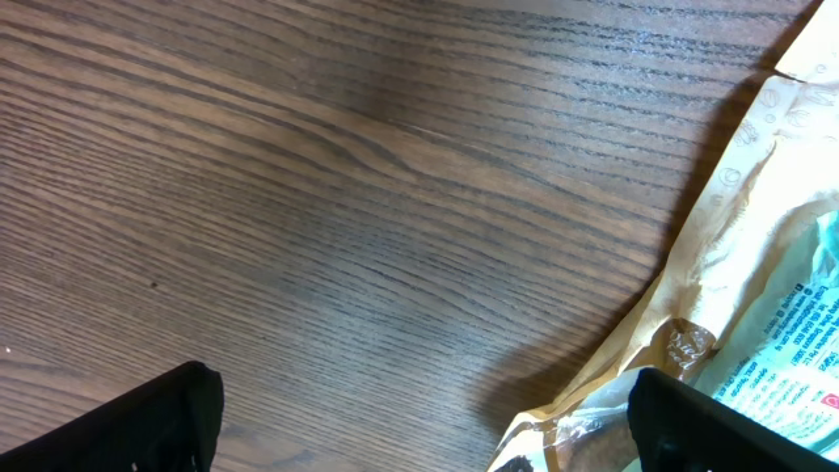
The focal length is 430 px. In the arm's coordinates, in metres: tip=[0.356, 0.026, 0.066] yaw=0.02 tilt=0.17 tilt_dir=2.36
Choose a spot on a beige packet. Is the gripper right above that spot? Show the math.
Beige packet: pixel (770, 190)
Going straight down, the gripper lands at: (442, 263)
Error right in the image ~ 0.094 m
Error up in the image ~ 0.037 m
Image right, in the arm's axes = (cos(yaw), sin(yaw)) = (cos(0.02), sin(0.02)) = (1.000, 0.020)
Image up, in the arm's axes = (-sin(yaw), cos(yaw)) = (-0.020, 1.000)
Move = error right * image right + error up * image up = 0.094 * (1.000, 0.020) + 0.037 * (-0.020, 1.000) = (0.093, 0.039) m
Target = tip + move = (0.356, 0.026) + (0.093, 0.039) = (0.449, 0.065) m
Length of the move = sqrt(0.093**2 + 0.039**2) = 0.101 m
Lined up (within 0.02 m)? 0.101 >= 0.02, so no
